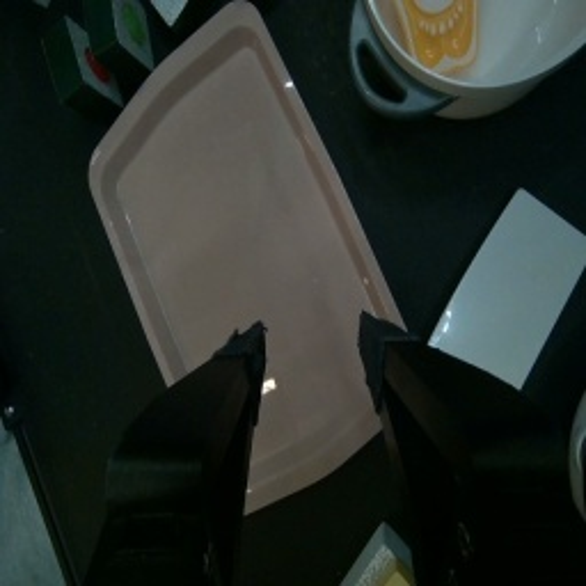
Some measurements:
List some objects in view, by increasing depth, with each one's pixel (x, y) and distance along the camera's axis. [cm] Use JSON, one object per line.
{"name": "white pot", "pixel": [520, 42], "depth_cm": 19.6}
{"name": "white rectangular plate", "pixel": [500, 317], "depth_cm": 20.0}
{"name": "green box", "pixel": [120, 37], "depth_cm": 22.1}
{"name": "green box", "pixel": [78, 78], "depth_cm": 22.6}
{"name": "white rectangular plate", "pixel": [223, 204], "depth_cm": 24.2}

